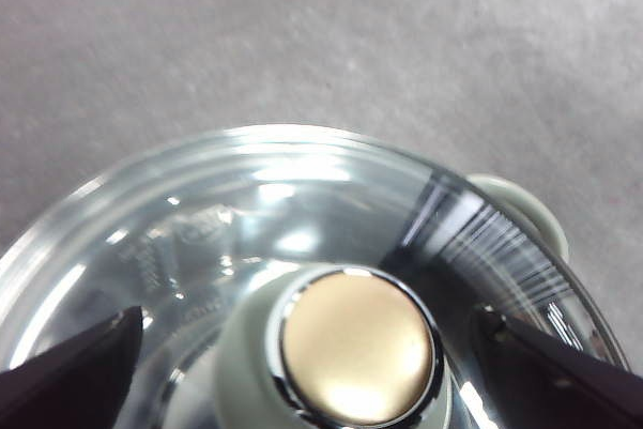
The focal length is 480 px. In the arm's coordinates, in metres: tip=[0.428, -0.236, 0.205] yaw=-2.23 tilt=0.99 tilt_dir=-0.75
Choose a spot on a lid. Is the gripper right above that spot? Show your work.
Lid: at (185, 230)
Spot straight below the gripper: (308, 319)
Offset right in the picture ≈ -0.047 m
Offset up in the picture ≈ 0.065 m
Picture right, in the arm's axes = (cos(yaw), sin(yaw)) = (cos(-2.23), sin(-2.23)) = (-0.612, -0.790)
Picture up, in the arm's axes = (-sin(yaw), cos(yaw)) = (0.790, -0.612)
Move = offset right × picture right + offset up × picture up = -0.047 × (-0.612, -0.790) + 0.065 × (0.790, -0.612) = (0.080, -0.003) m
New position = tip + move = (0.428, -0.236) + (0.080, -0.003) = (0.508, -0.239) m
Distance to move = √(0.080² + (-0.003)²) = 0.080 m
Lined up (within 0.02 m)? 0.080 ≥ 0.02, so no
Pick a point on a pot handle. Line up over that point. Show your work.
Pot handle: at (520, 201)
Spot straight below the gripper: (308, 319)
Offset right in the picture ≈ 0.123 m
Offset up in the picture ≈ 0.103 m
Picture right, in the arm's axes = (cos(yaw), sin(yaw)) = (cos(-2.23), sin(-2.23)) = (-0.612, -0.790)
Picture up, in the arm's axes = (-sin(yaw), cos(yaw)) = (0.790, -0.612)
Move = offset right × picture right + offset up × picture up = 0.123 × (-0.612, -0.790) + 0.103 × (0.790, -0.612) = (0.006, -0.160) m
New position = tip + move = (0.428, -0.236) + (0.006, -0.160) = (0.434, -0.396) m
Distance to move = √(0.006² + (-0.160)²) = 0.160 m
Already lined up (within 0.02 m)? 0.160 ≥ 0.02, so no
